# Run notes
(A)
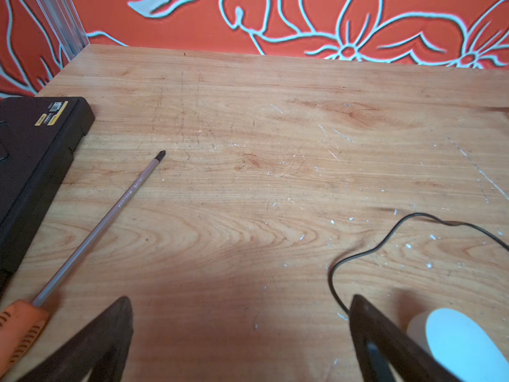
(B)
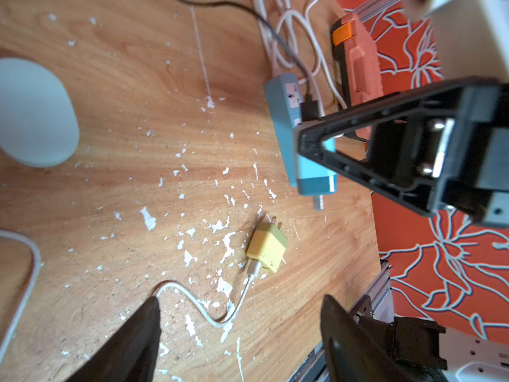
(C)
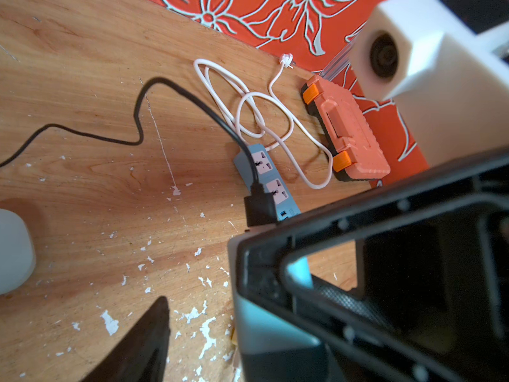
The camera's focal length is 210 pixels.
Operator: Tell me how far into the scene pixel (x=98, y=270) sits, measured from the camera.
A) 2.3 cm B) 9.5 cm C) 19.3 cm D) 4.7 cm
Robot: C
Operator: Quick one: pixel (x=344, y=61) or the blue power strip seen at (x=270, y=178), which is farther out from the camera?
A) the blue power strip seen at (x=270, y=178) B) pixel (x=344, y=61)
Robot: B
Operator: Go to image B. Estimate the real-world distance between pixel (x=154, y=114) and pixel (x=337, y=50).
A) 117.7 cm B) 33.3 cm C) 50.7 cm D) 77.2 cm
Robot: C
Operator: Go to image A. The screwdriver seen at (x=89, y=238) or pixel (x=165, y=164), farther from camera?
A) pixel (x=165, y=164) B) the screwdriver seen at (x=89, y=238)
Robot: A
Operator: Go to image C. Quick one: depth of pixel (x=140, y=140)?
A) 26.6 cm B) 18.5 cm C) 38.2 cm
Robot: A
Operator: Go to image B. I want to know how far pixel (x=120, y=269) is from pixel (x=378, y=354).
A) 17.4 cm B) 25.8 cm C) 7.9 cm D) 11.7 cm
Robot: A
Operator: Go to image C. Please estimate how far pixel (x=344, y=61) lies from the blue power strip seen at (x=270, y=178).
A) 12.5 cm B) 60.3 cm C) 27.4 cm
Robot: B
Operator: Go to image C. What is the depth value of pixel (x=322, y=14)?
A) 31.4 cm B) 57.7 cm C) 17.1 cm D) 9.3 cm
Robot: B
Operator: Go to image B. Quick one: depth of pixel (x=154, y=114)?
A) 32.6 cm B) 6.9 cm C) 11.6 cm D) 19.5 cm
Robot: D
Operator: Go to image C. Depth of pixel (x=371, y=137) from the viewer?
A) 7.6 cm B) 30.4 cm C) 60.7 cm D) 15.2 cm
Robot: C
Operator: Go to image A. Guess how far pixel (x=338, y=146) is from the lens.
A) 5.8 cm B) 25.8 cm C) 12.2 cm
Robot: B
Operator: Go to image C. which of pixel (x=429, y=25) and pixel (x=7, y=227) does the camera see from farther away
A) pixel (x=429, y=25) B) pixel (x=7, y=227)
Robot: B
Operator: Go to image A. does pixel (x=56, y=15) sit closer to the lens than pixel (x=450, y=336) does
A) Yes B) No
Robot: B
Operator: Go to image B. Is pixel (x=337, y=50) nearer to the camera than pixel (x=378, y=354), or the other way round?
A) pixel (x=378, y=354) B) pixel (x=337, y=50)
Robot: A
